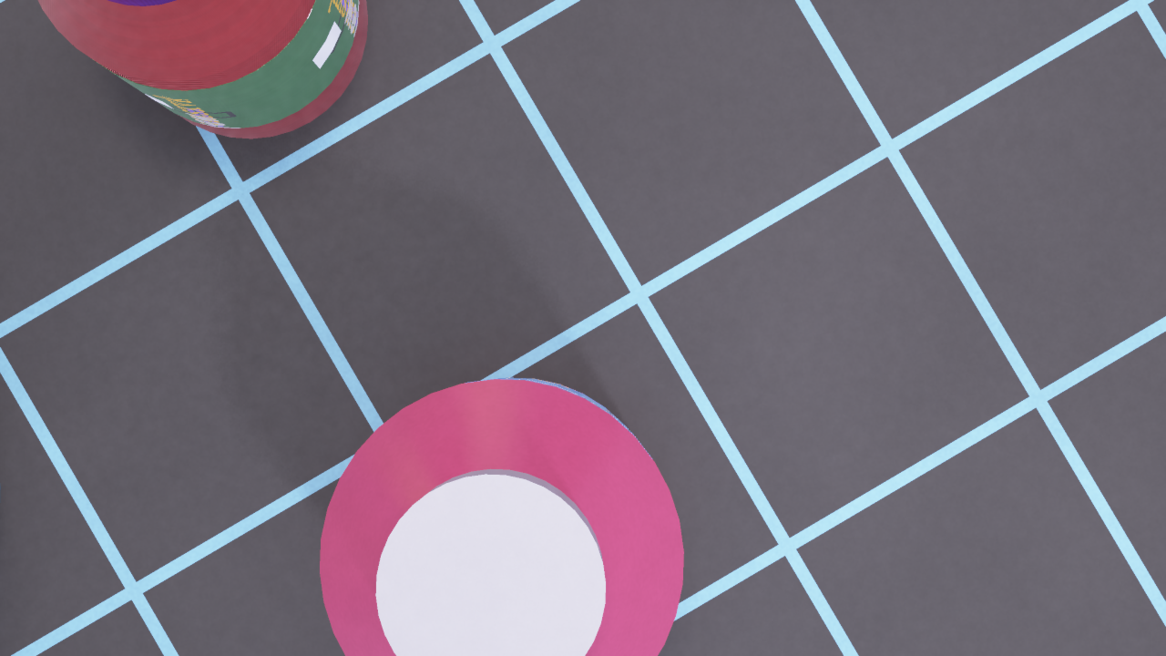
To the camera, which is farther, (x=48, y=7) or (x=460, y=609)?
(x=48, y=7)

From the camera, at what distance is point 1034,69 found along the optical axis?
1.124 ft

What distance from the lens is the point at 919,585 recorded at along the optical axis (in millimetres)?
340

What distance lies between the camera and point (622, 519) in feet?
0.822

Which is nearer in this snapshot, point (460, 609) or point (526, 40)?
point (460, 609)

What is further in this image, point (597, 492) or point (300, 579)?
point (300, 579)

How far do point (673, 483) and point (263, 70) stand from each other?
0.374ft

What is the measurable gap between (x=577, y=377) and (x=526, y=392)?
0.263ft

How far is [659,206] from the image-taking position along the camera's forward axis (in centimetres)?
34.2

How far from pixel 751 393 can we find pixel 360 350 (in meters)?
0.077

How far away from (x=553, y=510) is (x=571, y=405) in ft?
0.112

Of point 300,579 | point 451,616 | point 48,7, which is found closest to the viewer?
point 451,616

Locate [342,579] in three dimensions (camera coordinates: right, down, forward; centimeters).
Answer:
(-3.5, 3.7, 25.6)

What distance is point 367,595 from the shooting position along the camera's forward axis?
0.819 feet

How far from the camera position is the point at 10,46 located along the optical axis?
0.342 m

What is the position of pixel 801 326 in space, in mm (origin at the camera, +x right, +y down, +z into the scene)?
(42, 0, 341)

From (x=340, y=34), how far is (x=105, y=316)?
76mm

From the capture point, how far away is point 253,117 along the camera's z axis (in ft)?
1.042

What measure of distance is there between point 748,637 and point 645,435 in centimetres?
4.4

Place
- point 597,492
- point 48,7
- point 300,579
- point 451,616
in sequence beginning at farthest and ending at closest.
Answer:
point 300,579
point 48,7
point 597,492
point 451,616

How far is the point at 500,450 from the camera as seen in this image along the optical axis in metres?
0.248

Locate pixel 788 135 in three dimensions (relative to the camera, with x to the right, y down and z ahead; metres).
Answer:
(0.040, -0.038, 0.342)

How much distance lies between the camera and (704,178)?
342mm
